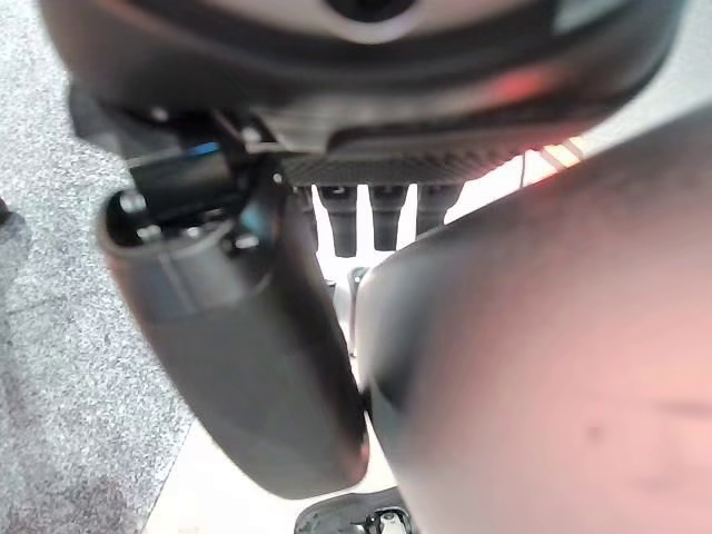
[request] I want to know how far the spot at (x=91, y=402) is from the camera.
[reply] 461 millimeters or so.
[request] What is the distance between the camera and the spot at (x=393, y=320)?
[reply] 92 millimeters or so.
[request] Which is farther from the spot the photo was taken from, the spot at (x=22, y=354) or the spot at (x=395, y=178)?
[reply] I'd go with the spot at (x=22, y=354).
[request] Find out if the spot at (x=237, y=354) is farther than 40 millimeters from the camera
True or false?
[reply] True
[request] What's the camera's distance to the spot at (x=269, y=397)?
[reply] It's about 73 millimeters away.
